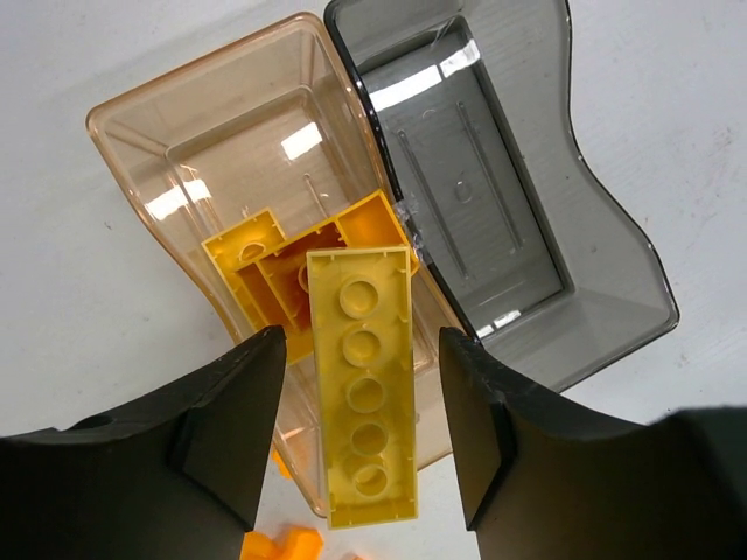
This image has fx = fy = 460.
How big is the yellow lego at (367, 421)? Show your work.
True size ≈ 9.3 cm
Edge pixels: (358, 249), (373, 522)
Size in pixels = √((373 - 358)² + (522 - 249)²) = 273 px
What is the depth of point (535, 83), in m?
0.220
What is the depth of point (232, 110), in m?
0.196
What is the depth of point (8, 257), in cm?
19.6
